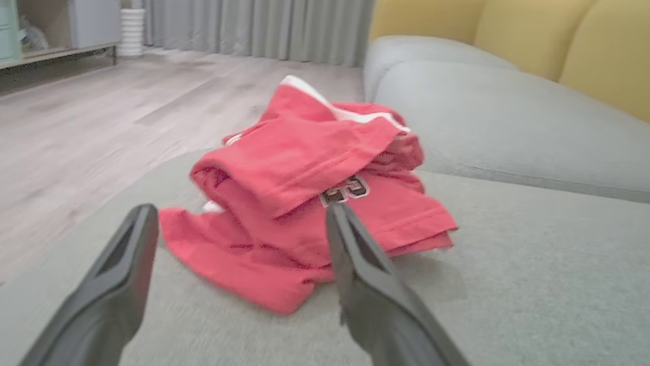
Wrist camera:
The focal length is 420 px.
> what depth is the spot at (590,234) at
Approximately 0.41m.
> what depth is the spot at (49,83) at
Approximately 2.14m.
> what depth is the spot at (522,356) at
Approximately 0.26m.
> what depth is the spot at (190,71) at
Approximately 2.83m.
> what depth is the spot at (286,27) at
Approximately 3.66m.
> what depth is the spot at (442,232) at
Approximately 0.30m.
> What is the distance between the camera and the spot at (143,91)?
Approximately 2.20m.
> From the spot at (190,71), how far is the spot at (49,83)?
Approximately 0.95m.
